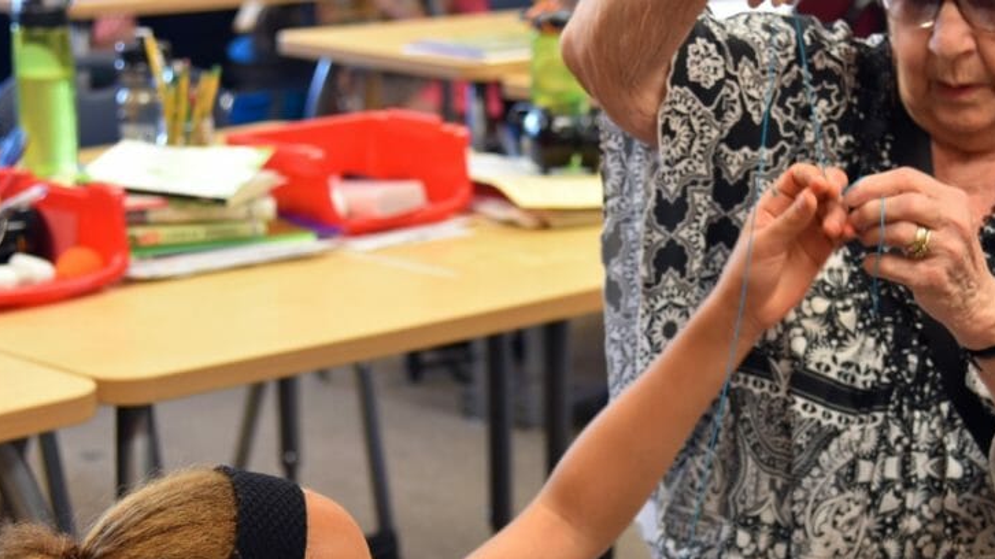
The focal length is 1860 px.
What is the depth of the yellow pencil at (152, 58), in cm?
283.8
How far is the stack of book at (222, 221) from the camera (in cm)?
253.9
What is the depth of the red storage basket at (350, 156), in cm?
283.4
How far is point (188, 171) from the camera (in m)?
2.61
